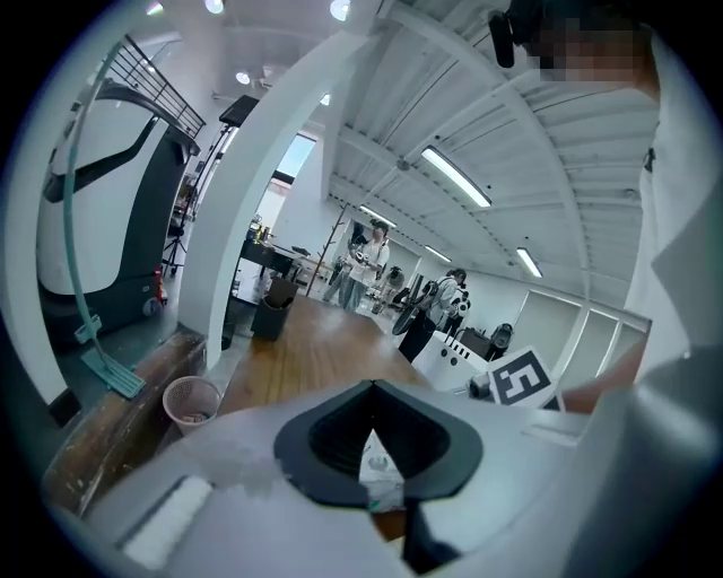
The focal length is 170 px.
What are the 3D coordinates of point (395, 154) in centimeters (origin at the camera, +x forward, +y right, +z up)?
(220.7, 47.2, 216.1)

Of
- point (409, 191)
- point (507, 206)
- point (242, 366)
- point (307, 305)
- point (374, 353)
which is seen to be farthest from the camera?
point (409, 191)

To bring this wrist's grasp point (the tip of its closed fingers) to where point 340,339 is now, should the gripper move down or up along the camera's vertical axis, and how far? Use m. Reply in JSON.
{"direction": "down", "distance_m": 0.126}

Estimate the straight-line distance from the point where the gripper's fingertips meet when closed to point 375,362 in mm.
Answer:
500

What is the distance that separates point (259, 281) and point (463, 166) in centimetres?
303.7

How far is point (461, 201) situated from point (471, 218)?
16.18 inches

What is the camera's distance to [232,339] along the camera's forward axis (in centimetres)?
121.0

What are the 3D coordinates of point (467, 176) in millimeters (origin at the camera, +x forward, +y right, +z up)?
(1639, 1221, 1395)

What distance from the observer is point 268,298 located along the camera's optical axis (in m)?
0.450

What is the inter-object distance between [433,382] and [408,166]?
2.931m

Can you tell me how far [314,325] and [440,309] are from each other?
1619 mm

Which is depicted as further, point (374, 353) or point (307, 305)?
point (307, 305)

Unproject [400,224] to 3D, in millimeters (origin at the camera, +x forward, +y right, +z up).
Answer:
(4311, 929, 1821)

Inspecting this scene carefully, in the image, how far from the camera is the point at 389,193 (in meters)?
3.543

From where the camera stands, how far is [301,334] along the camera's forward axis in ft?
1.746

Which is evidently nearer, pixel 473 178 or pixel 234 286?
pixel 234 286

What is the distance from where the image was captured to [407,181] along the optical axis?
2.788 metres

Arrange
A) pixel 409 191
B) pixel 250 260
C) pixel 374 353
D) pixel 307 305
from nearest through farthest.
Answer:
1. pixel 374 353
2. pixel 307 305
3. pixel 250 260
4. pixel 409 191

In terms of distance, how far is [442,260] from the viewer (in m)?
4.550

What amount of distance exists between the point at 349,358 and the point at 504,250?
423.5 centimetres

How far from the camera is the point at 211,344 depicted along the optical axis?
0.822 meters

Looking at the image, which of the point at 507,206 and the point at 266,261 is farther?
the point at 507,206

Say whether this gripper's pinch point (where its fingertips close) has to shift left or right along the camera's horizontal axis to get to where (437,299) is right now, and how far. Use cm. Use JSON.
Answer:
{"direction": "right", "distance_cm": 80.8}

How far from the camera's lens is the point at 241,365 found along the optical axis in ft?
0.960

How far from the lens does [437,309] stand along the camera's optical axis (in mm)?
1867

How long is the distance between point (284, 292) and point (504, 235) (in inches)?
151.05

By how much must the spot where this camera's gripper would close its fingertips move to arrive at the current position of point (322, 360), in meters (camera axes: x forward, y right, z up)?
(0.343, -0.129, -0.140)
